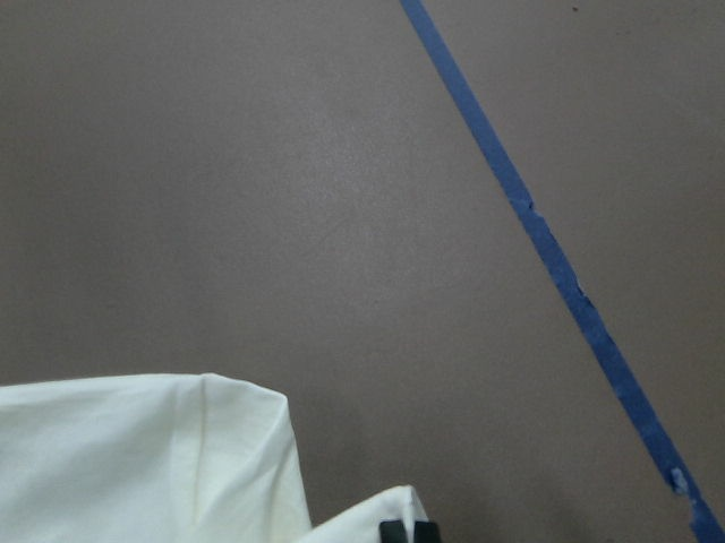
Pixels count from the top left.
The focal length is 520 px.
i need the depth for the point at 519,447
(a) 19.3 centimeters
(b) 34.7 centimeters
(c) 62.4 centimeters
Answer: a
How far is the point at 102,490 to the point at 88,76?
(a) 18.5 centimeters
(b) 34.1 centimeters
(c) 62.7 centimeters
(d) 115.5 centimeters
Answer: a
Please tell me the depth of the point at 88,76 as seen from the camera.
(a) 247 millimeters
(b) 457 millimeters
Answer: a
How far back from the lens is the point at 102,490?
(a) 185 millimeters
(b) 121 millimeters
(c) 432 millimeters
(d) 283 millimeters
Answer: a
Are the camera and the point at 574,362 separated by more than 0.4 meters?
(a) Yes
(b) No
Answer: b
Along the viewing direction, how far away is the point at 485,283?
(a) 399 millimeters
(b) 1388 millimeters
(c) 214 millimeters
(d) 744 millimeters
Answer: c
